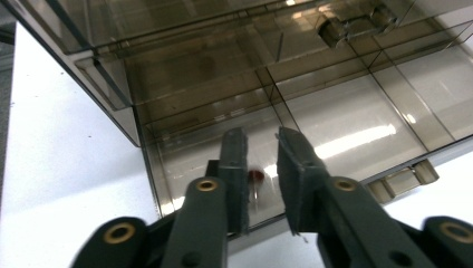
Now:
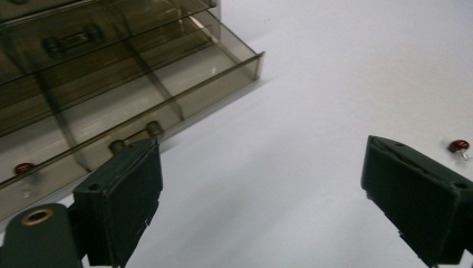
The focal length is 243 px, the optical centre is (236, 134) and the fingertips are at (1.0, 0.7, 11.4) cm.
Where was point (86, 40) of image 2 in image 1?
[370, 26]
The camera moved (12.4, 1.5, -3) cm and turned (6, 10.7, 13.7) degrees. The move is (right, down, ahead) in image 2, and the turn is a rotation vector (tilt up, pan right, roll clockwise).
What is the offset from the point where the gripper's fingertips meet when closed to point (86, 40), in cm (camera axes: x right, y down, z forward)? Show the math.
Same point in image 1: (370, 26)
Lens distortion: small
With the camera's turn undone = (370, 26) rotated by (-6, -10.7, -13.7) degrees = (289, 41)
Parallax in x = 289 - 86 = 203 px
Pixels from centre = 289 - 236 = 53 px
Depth = (focal length * move right - pixels from centre * move ahead) / parallax = (243 * 12.4 - 53 * (-3)) / 203 = (3013.2 - (-159)) / 203 = 3172.2 / 203 = 15.6 cm
Right of the camera: about -9.8 cm
Down from the camera: about -6.1 cm
From the fingertips = (right, down, depth) - fingertips = (-9.8, -6.1, 15.6) - (1.0, 0.7, 11.4) = (-10.8, -6.8, 4.2) cm
Would the fingertips close on that exact spot? no
